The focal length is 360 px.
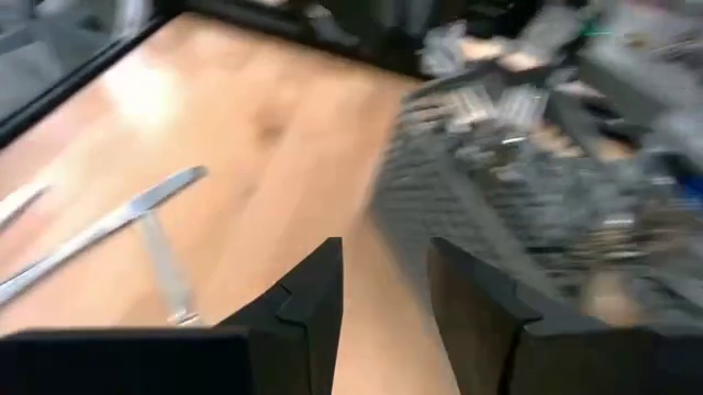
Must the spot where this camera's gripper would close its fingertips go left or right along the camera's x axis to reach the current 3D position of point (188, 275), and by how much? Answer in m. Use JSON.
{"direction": "left", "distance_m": 0.145}

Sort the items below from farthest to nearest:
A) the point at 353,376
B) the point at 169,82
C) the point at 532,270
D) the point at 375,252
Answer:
the point at 169,82 > the point at 375,252 > the point at 353,376 > the point at 532,270

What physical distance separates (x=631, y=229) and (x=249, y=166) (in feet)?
1.070

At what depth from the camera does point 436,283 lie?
94 mm

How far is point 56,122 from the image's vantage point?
0.370 meters

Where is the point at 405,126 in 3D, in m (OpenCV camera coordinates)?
(0.042, -0.053, 0.271)

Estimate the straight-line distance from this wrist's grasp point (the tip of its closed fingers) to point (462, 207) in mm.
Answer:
146

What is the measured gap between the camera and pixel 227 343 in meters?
0.034

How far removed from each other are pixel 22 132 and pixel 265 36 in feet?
1.100

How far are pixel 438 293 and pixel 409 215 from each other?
0.212 metres

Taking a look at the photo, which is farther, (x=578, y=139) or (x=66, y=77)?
(x=66, y=77)

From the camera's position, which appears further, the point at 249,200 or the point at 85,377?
the point at 249,200

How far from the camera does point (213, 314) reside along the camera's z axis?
279 millimetres

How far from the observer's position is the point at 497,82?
256mm

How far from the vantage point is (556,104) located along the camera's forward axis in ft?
0.794

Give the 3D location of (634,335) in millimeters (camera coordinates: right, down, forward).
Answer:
(30, 15, 37)

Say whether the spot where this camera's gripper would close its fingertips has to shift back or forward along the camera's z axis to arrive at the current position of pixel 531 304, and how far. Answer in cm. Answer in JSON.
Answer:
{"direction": "back", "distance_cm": 4.5}

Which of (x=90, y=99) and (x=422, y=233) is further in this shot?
(x=90, y=99)

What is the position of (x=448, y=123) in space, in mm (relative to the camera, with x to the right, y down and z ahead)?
(70, -51, 252)

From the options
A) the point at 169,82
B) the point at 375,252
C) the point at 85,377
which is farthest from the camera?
the point at 169,82

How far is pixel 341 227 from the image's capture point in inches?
13.91

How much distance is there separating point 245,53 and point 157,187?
26.7 centimetres

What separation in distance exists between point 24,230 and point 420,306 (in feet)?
1.111

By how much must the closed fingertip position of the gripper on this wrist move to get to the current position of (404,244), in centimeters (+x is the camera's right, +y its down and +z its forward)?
(3.9, 2.5, 21.2)

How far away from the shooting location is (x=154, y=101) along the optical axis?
417 millimetres

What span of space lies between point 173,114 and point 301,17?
247 millimetres

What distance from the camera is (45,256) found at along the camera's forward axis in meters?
0.281
